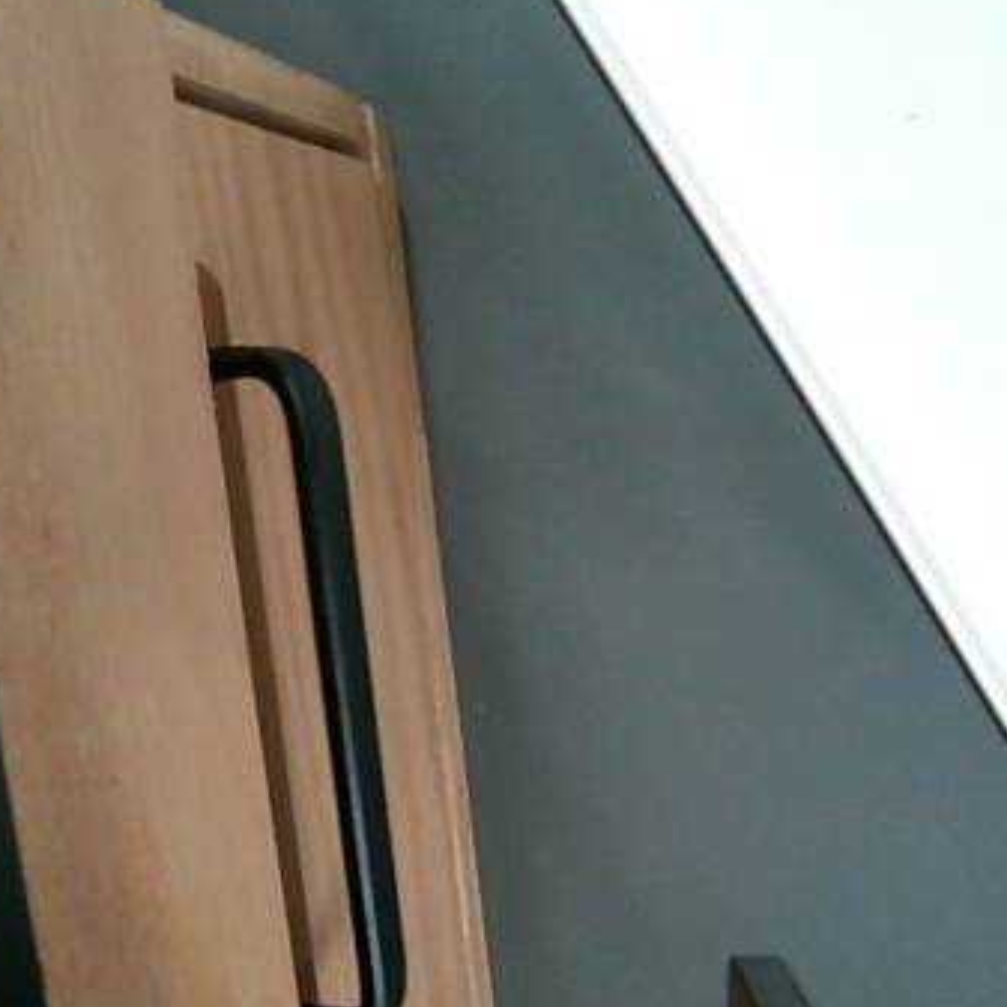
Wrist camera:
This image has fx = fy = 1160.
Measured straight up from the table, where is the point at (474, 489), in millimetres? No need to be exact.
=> Approximately 0 mm.
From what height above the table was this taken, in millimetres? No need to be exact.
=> Approximately 352 mm.
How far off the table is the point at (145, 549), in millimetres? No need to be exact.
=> Approximately 186 mm.
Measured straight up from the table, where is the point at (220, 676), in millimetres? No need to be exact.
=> Approximately 171 mm.
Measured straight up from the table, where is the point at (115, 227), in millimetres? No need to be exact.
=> Approximately 176 mm.
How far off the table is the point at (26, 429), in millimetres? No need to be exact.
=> Approximately 208 mm.
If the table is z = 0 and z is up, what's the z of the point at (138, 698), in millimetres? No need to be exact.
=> Approximately 196 mm.
